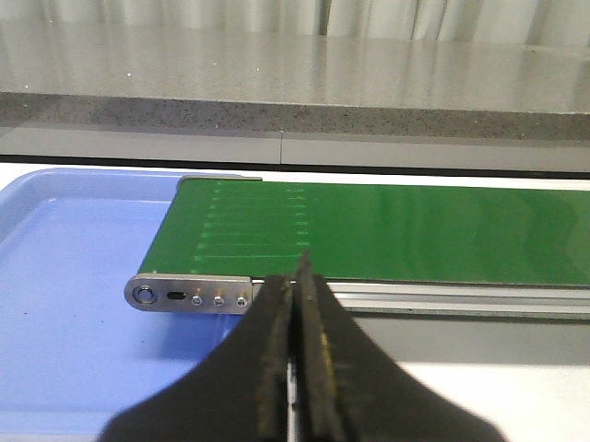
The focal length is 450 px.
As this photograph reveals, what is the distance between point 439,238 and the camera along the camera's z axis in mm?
357

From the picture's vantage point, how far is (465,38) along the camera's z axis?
1.187 metres

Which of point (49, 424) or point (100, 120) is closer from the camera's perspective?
point (49, 424)

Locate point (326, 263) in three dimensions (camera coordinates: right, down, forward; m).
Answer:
(0.022, 0.045, 0.320)

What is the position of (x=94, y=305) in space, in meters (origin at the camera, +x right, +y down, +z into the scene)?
(-0.162, 0.084, 0.366)

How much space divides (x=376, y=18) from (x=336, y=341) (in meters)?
1.186

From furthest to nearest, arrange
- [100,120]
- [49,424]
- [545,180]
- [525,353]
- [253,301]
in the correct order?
[545,180]
[100,120]
[525,353]
[49,424]
[253,301]

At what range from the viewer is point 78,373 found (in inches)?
12.15

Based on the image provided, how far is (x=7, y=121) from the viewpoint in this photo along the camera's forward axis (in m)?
0.580

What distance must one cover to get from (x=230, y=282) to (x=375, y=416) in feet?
0.796

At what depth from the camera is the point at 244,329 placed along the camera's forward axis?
87 mm

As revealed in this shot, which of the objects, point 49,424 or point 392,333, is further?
point 392,333

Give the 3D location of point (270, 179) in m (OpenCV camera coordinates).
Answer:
(-0.034, -0.029, 0.599)

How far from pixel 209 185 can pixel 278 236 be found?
10.5 cm

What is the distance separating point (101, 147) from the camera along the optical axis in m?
0.609

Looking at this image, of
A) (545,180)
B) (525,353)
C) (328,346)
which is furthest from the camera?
(545,180)

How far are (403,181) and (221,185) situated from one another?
289mm

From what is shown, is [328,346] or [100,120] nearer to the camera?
[328,346]

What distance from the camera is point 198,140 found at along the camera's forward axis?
608mm

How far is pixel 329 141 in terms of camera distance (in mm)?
614

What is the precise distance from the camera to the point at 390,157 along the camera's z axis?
63.0 centimetres

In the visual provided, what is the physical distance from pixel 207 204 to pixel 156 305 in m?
0.110

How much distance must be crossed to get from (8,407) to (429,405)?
313 millimetres
